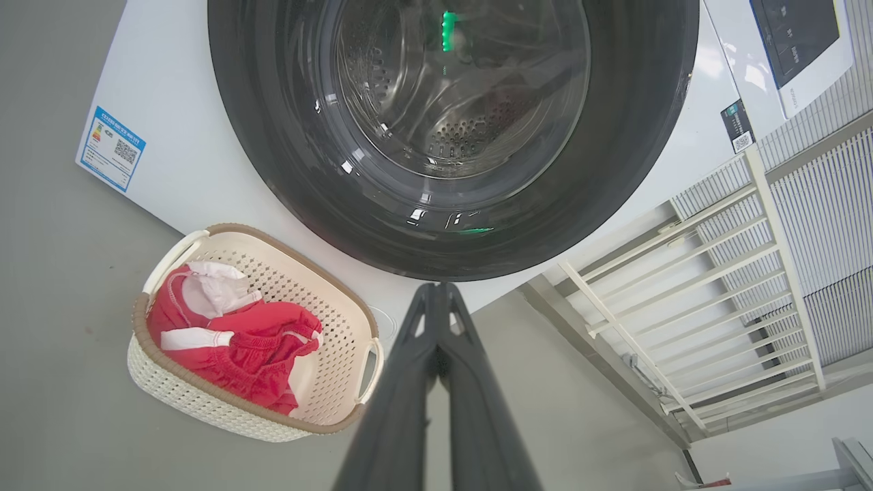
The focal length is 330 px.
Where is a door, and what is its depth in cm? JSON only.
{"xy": [272, 164], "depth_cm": 40.3}
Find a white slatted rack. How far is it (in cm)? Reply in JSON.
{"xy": [716, 273], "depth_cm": 137.5}
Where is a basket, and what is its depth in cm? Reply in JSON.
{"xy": [204, 406], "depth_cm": 37.0}
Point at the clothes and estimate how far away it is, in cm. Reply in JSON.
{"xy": [239, 341], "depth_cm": 40.3}
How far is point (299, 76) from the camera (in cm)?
37.6
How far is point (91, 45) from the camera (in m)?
0.49
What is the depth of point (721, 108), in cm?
33.6
